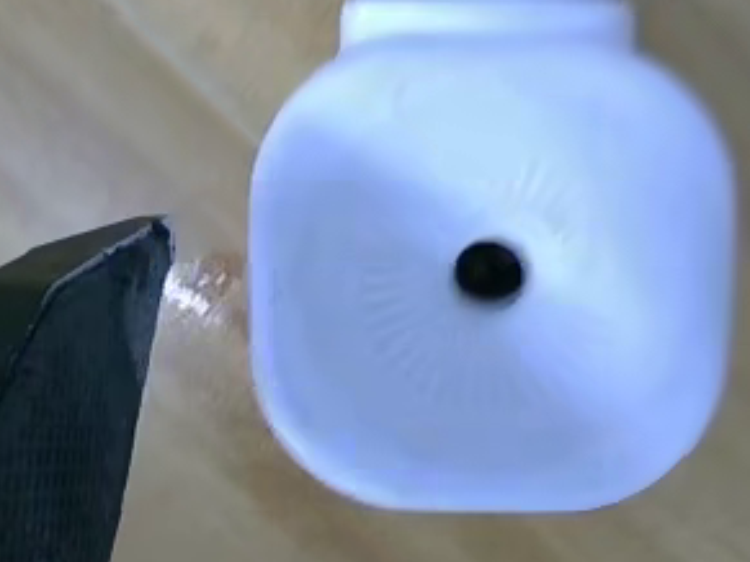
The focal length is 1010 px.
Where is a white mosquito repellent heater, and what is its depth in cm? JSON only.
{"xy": [493, 295], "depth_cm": 10.4}
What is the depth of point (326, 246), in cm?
10.2
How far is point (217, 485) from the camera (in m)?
0.162
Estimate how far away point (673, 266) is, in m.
0.103
